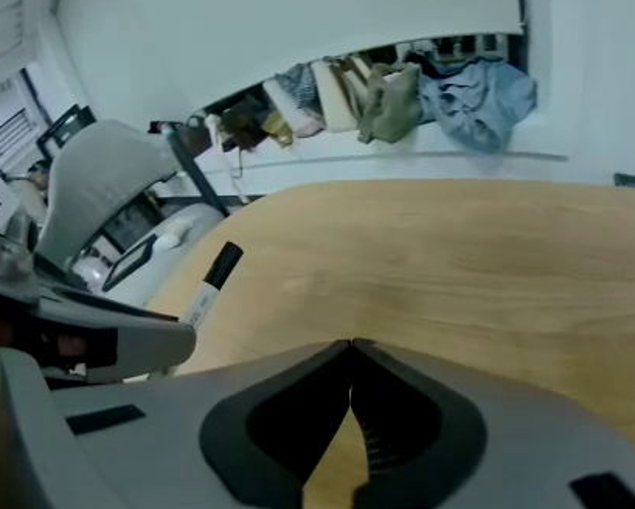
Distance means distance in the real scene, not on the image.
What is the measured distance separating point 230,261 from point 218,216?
37.7 cm

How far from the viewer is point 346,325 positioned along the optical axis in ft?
0.704

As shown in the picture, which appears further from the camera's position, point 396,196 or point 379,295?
point 396,196

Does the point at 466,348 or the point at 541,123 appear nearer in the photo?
the point at 466,348

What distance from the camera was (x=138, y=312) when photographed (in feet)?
0.503

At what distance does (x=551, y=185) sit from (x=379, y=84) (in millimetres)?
560

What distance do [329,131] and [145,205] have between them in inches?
53.33

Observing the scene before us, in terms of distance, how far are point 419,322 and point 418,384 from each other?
0.133m

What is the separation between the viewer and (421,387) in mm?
68

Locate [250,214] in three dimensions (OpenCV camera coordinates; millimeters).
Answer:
(-123, -70, 424)

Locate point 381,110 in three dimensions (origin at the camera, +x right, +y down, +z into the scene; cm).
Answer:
(17.4, -40.8, 57.6)

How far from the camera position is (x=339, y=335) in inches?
8.26

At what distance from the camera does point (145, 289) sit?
40.7 cm

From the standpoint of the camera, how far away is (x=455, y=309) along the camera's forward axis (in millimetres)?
182

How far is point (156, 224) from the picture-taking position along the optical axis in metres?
1.460

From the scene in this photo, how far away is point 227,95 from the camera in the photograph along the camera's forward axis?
3.581 ft

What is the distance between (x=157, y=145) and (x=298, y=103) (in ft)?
1.573

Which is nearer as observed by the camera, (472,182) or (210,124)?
(472,182)

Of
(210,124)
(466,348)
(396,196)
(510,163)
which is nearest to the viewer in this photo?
(466,348)

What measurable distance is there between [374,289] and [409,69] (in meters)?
0.705

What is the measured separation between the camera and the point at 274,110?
103.1 centimetres

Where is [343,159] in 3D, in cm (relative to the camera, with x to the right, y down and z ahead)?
(9.6, -36.5, 84.9)

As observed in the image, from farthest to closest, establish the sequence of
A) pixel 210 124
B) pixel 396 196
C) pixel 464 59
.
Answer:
pixel 210 124
pixel 464 59
pixel 396 196
